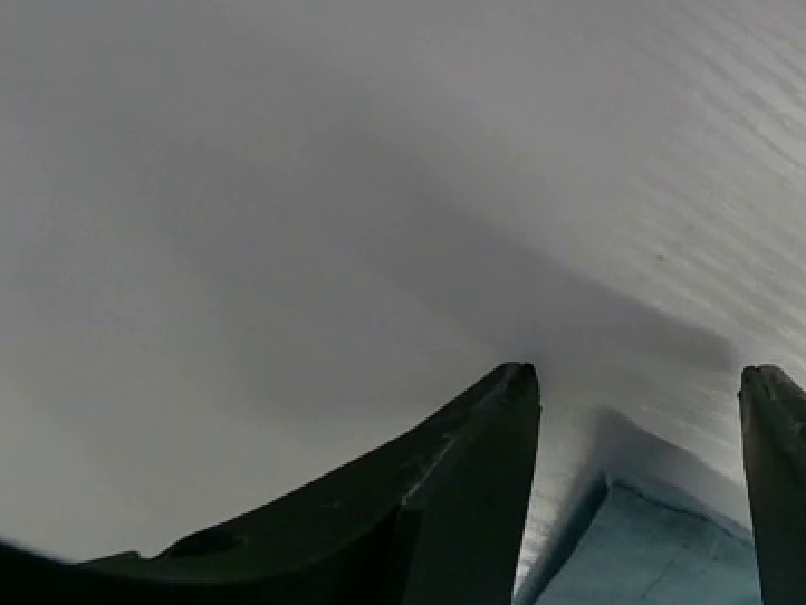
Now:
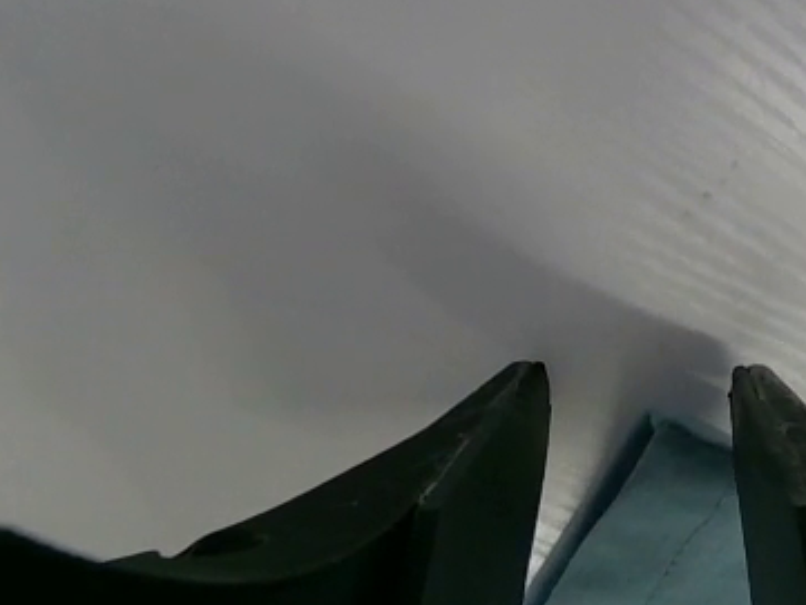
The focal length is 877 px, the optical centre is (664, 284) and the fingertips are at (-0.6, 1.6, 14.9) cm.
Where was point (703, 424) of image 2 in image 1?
[657, 483]
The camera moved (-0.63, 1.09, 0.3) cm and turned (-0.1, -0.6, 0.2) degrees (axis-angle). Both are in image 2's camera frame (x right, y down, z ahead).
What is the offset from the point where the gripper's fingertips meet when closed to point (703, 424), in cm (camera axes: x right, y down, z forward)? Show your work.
Same point in image 1: (657, 483)
Lens distortion: small
Without the rotation = (657, 483) rotated by (0.1, 0.6, -0.2) degrees = (667, 481)
Disparity in y = 481 − 424 = 57 px
Pixels from centre = 481 − 284 = 197 px
Depth = (focal length × move down − pixels from centre × move ahead) ÷ disparity = (877 × 1.09 − 197 × 0.3) ÷ 57 = (955.93 − 59.1) ÷ 57 = 896.83 ÷ 57 = 15.7 cm
Right of the camera = (x − centre x) × depth ÷ focal length = (703 − 664) × 15.7 ÷ 877 = 0.7 cm
Down from the camera = (y − centre y) × depth ÷ focal length = (424 − 284) × 15.7 ÷ 877 = 2.5 cm
Offset = (right, down, depth) − fingertips = (0.7, 2.5, 15.7) − (-0.6, 1.6, 14.9) = (1.3, 0.9, 0.8) cm
Between the fingers? maybe
